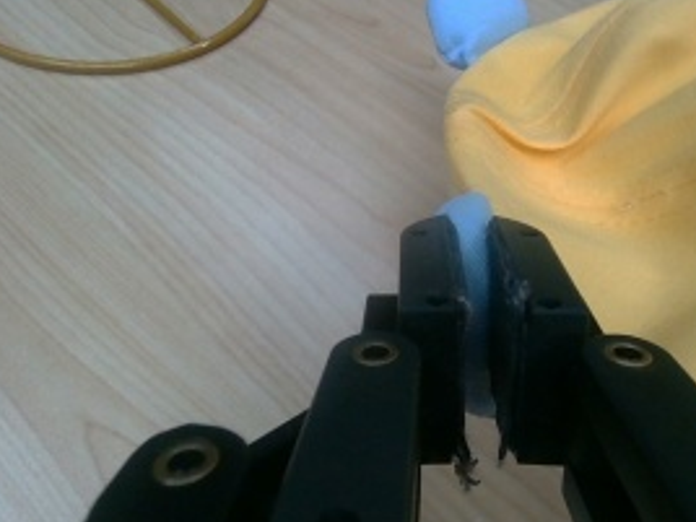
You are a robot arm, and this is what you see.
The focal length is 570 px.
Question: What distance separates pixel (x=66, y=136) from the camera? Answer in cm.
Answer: Approximately 25 cm

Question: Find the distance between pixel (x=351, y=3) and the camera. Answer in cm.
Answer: Approximately 31 cm

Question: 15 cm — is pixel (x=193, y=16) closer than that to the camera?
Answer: No

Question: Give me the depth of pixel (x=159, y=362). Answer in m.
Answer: Approximately 0.20 m

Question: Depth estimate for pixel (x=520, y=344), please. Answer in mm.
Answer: Approximately 77 mm

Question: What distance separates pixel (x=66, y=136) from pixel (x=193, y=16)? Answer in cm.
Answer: Approximately 9 cm

